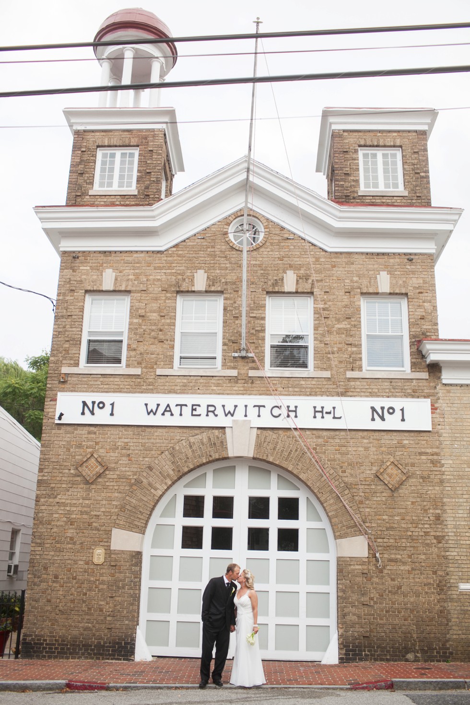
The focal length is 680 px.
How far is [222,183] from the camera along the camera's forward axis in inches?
563

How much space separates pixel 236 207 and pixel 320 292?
262 centimetres

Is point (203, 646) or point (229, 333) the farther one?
point (229, 333)

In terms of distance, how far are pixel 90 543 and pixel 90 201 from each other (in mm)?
7397

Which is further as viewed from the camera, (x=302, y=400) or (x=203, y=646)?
(x=302, y=400)

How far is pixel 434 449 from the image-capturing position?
1289 centimetres

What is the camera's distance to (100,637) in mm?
12211

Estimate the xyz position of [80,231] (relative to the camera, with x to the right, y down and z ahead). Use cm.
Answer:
(-328, -256, 1443)

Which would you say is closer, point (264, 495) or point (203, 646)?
point (203, 646)

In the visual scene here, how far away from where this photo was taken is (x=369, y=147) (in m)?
15.5

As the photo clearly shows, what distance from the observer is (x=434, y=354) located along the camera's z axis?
42.9 feet

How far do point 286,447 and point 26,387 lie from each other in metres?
29.6

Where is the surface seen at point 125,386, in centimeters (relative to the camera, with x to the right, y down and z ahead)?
(-217, 67, 1350)

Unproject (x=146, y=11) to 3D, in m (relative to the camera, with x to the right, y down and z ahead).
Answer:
(-2.28, -8.74, 17.44)

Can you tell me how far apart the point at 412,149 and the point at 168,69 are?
7417 mm

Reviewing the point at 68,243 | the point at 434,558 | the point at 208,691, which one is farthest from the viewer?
the point at 68,243

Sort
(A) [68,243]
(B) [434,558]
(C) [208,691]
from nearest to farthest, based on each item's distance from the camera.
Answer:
(C) [208,691] < (B) [434,558] < (A) [68,243]

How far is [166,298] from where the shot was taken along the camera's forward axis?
14.0 m

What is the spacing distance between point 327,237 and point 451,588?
23.6 ft

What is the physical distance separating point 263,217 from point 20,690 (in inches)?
384

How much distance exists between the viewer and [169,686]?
33.4 ft

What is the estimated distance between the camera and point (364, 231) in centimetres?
1405

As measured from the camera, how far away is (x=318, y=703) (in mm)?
8992
